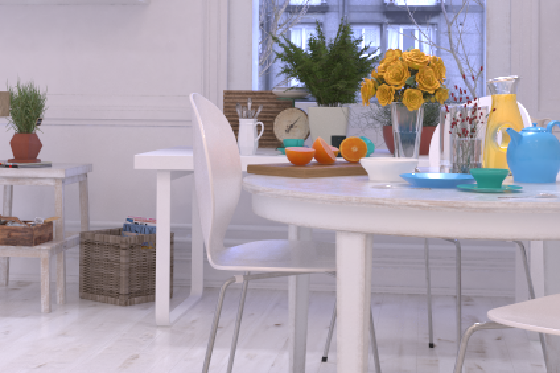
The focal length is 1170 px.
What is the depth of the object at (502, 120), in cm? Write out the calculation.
Endpoints: (509, 75), (502, 169)
Actual size: about 25.0 cm
Apparent size = sqrt((509 - 502)^2 + (169 - 75)^2) = 94 px
Distance from the camera = focal length * actual size / apparent size = 1170 * 25.0 / 94 = 311.2 cm
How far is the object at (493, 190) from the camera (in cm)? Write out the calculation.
Endpoints: (456, 188), (522, 190)
Actual size: about 14.8 cm
Apparent size = sqrt((522 - 456)^2 + (190 - 188)^2) = 66 px
Distance from the camera = focal length * actual size / apparent size = 1170 * 14.8 / 66 = 262.4 cm
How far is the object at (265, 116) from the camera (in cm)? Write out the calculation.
Endpoints: (222, 107), (292, 107)
Actual size: about 29.0 cm
Apparent size = 292 - 222 = 70 px
Distance from the camera = focal length * actual size / apparent size = 1170 * 29.0 / 70 = 484.7 cm
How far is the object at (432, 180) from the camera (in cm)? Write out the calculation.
Endpoints: (402, 178), (473, 181)
Actual size: about 17.0 cm
Apparent size = sqrt((473 - 402)^2 + (181 - 178)^2) = 71 px
Distance from the camera = focal length * actual size / apparent size = 1170 * 17.0 / 71 = 280.1 cm
